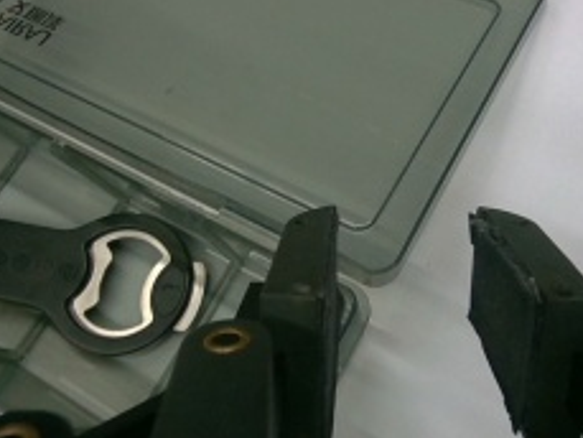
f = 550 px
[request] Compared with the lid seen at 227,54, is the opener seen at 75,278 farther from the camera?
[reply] No.
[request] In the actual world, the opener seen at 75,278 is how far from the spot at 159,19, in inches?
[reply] About 4.3 in.
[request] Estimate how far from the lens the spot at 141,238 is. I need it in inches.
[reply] About 7.4 in.
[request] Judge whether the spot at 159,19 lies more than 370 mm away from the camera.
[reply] No.
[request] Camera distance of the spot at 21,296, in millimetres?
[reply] About 183 mm.
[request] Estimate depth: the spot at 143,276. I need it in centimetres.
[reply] About 19.0 cm.
